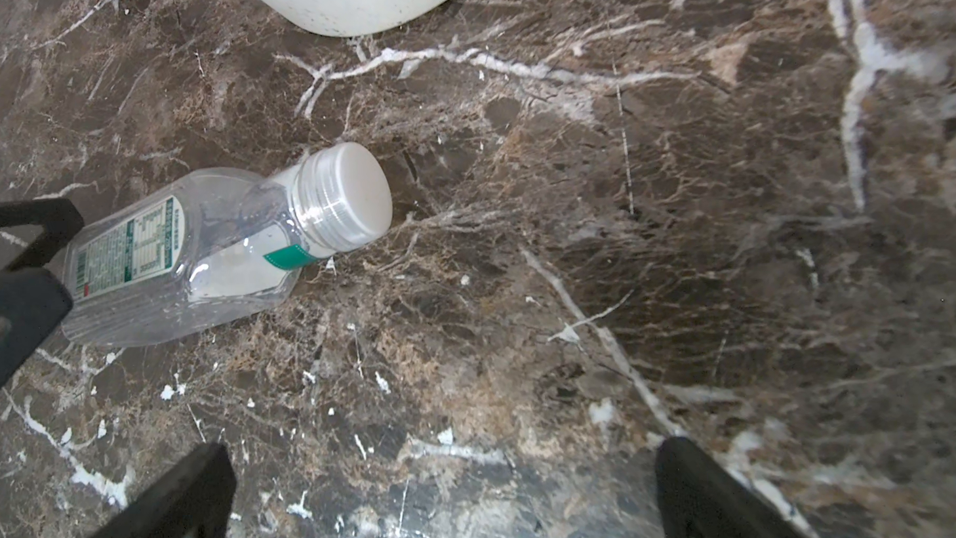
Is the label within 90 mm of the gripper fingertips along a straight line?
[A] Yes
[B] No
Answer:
B
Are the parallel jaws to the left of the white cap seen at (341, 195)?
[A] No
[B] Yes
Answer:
A
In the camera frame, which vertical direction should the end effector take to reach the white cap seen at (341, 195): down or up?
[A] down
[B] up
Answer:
B
